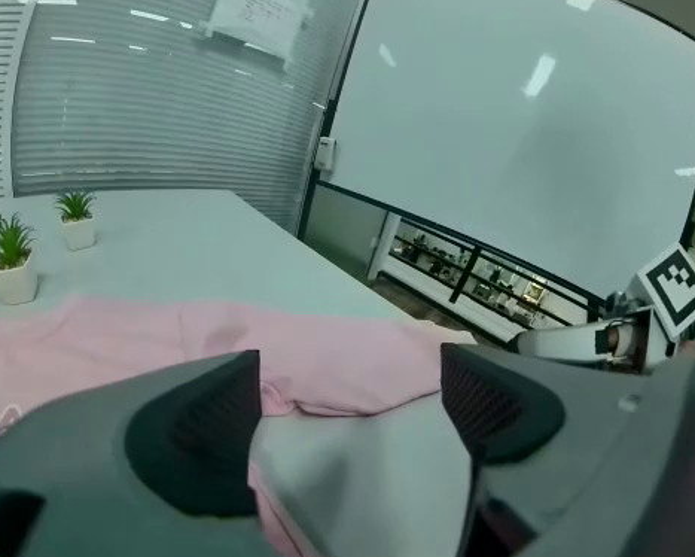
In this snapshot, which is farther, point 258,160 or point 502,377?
point 258,160

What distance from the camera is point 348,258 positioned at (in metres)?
1.854

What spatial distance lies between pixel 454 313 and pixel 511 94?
1.565 m

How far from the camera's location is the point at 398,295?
1879mm

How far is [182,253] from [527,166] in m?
0.767

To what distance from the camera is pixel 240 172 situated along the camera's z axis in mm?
726

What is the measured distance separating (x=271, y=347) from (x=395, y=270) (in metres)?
1.940

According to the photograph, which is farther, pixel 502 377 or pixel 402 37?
pixel 402 37

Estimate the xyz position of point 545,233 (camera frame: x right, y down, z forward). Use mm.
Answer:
(509, -98, 458)

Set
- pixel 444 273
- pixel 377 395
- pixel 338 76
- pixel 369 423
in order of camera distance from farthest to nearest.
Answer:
pixel 444 273 → pixel 338 76 → pixel 377 395 → pixel 369 423

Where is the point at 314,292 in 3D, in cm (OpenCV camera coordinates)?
(-4.7, 2.1, 32.1)

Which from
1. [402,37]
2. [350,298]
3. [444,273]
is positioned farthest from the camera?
[444,273]

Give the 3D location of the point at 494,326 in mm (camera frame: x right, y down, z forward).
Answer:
(1152, 413, 1603)

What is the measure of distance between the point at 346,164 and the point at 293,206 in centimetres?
39.0

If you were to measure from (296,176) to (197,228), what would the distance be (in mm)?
664

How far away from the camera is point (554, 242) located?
1.478 feet

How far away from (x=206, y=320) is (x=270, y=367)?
0.274ft

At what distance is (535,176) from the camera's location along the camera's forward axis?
1.413 feet

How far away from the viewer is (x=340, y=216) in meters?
1.413

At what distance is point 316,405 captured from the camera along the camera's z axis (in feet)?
0.573

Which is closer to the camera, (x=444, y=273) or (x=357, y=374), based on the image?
(x=357, y=374)

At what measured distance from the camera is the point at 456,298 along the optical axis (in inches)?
70.40

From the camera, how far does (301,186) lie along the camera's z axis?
98.3 cm
